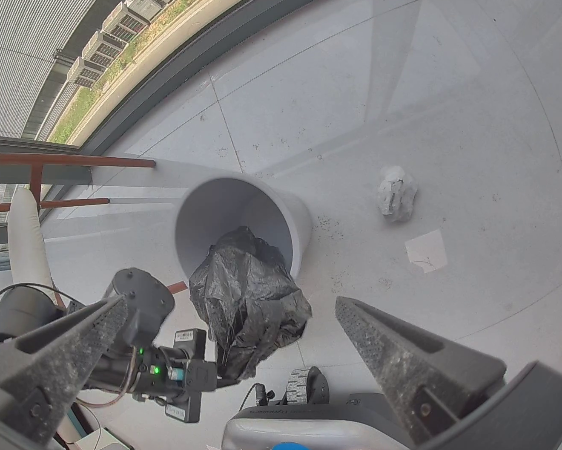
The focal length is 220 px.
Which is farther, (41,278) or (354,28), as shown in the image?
(354,28)

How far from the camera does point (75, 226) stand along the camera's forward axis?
0.90 metres

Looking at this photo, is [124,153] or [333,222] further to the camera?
[124,153]

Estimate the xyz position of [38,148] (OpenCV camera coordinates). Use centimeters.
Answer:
(-99.9, -29.1, 53.6)

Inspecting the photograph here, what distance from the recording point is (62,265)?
103.1 cm

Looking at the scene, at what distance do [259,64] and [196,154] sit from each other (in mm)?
316

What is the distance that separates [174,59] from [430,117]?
730 mm

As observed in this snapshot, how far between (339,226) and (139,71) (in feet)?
2.58

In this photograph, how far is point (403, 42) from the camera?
1.298ft

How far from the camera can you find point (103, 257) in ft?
2.71

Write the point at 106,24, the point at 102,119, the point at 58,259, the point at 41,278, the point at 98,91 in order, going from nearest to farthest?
the point at 41,278
the point at 106,24
the point at 98,91
the point at 102,119
the point at 58,259

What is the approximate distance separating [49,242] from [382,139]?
2061 millimetres

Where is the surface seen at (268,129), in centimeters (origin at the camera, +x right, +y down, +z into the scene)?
(-2.7, -23.8, 52.7)

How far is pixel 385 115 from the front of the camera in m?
0.44

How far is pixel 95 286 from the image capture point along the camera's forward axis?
883mm

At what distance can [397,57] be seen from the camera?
41.0cm

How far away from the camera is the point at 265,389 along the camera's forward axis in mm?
526

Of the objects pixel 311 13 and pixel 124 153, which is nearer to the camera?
pixel 311 13

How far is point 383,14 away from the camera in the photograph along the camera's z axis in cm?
39.2

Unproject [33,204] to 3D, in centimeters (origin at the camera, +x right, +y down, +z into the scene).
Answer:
(-49.3, -2.1, 27.2)

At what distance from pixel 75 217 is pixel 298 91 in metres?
1.27

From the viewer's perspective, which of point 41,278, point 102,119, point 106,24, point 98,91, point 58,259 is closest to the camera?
point 41,278

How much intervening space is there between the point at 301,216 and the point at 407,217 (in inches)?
9.57
